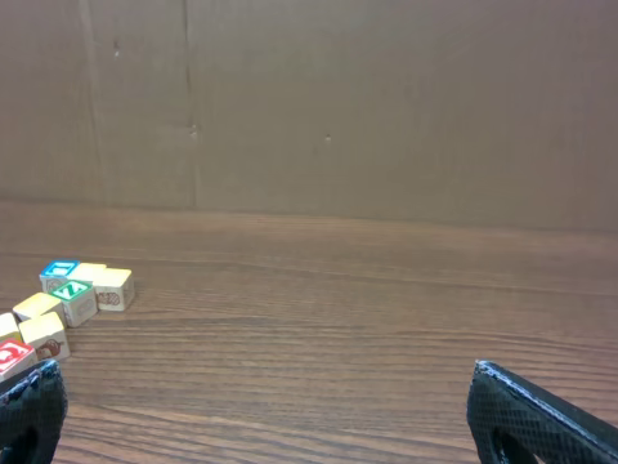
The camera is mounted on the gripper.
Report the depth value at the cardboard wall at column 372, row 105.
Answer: ~573 millimeters
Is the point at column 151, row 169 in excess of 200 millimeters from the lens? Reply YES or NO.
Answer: YES
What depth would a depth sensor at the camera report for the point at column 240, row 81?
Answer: ~560 millimeters
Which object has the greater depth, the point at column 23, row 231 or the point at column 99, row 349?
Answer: the point at column 23, row 231
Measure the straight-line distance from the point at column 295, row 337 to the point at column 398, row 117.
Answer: ~342 millimeters
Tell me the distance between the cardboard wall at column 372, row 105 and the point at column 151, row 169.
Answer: ~335 millimeters
